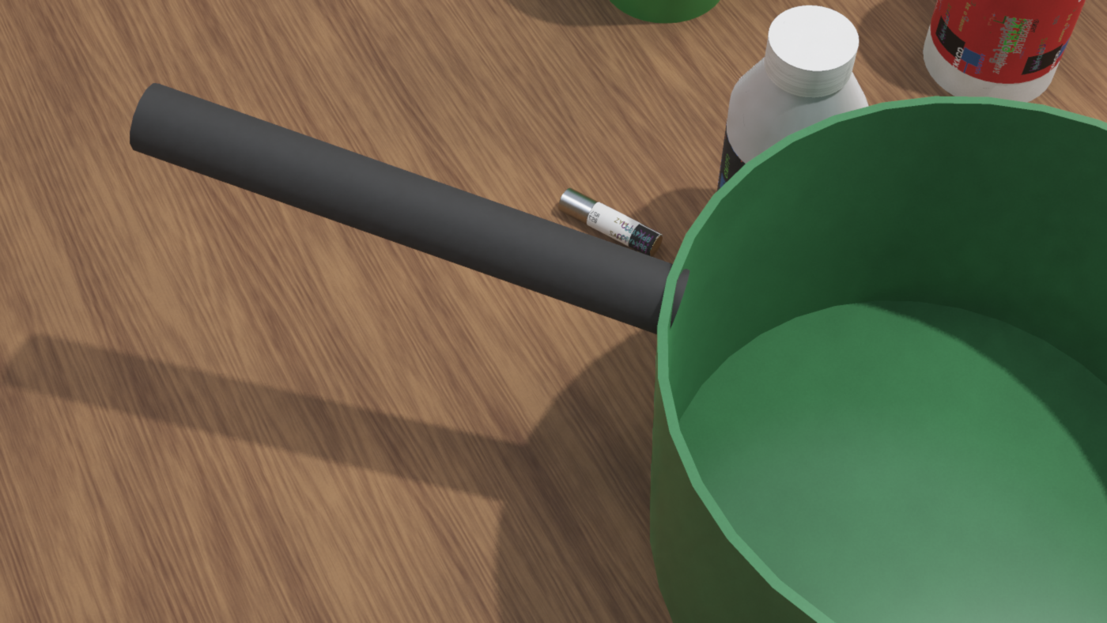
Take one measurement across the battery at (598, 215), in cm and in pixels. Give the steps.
Physical size: about 4.6 cm
Endpoints: (560, 196), (659, 247)
Size in the image = sqrt((659 - 560)^2 + (247 - 196)^2) = 111 px
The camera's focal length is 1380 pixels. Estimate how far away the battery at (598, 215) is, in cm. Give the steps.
Distance from the camera = focal length * physical size / size in the image = 1380 * 4.6 / 111 = 57.2 cm
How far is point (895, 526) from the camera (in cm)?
48.5
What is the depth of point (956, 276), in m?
0.520
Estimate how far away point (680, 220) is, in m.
0.565
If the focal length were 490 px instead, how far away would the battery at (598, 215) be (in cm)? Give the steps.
Distance from the camera = focal length * physical size / size in the image = 490 * 4.6 / 111 = 20.3 cm
